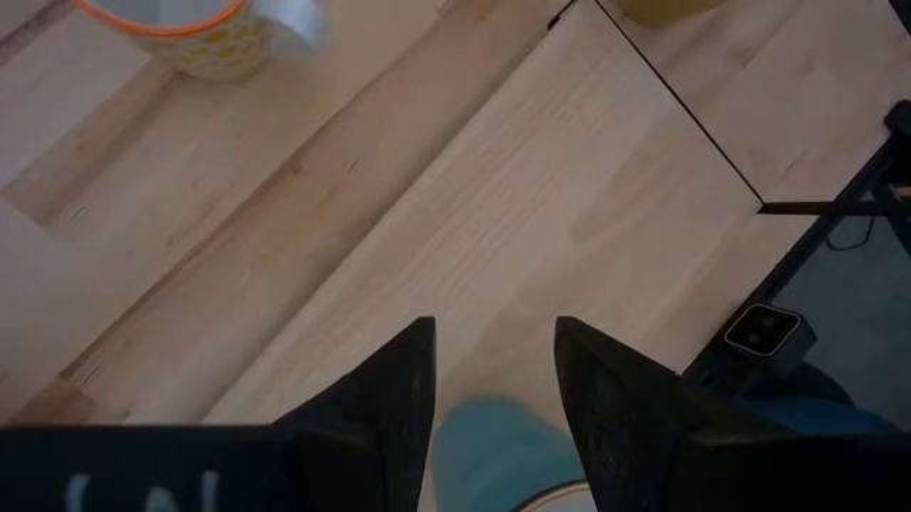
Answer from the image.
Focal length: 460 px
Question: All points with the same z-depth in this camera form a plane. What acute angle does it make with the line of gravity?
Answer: 75 deg

